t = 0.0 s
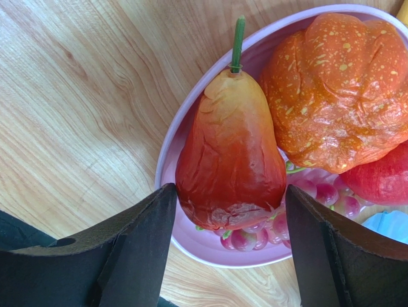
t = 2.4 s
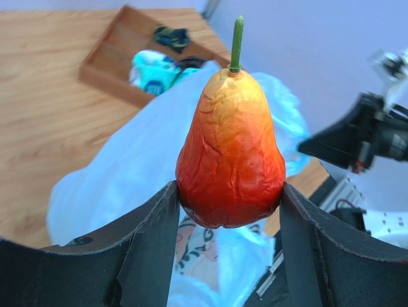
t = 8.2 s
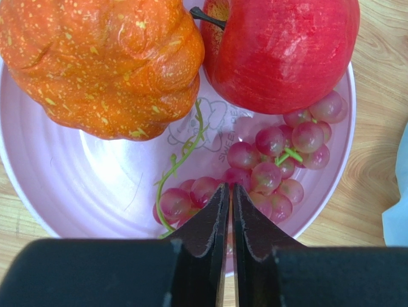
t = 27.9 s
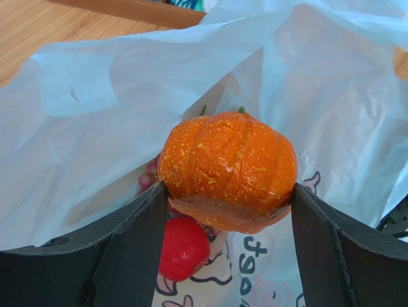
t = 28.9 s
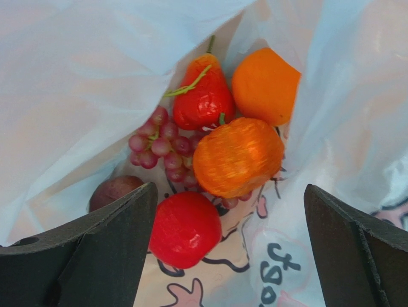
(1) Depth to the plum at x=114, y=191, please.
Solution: 27.7 cm
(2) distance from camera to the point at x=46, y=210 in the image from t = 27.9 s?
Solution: 22.6 cm
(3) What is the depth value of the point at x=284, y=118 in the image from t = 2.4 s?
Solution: 37.7 cm
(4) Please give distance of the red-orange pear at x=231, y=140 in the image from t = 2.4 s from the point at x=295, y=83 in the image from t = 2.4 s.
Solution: 79.5 cm
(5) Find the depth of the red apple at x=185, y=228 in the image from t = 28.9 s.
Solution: 26.0 cm
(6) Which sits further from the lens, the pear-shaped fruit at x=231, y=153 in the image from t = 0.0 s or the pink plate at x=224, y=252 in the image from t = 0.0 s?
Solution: the pink plate
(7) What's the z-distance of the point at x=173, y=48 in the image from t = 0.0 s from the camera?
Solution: 14.2 cm
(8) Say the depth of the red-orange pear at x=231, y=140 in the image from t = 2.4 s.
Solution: 12.2 cm
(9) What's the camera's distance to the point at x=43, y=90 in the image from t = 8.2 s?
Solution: 11.4 cm
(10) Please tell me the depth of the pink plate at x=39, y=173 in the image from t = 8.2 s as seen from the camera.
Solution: 16.0 cm
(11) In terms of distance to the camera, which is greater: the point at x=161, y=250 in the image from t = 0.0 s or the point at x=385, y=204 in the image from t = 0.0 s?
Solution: the point at x=385, y=204 in the image from t = 0.0 s
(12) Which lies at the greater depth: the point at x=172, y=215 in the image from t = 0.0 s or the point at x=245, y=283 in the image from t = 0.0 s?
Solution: the point at x=245, y=283 in the image from t = 0.0 s
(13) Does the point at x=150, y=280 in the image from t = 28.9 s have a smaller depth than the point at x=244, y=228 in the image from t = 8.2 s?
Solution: no
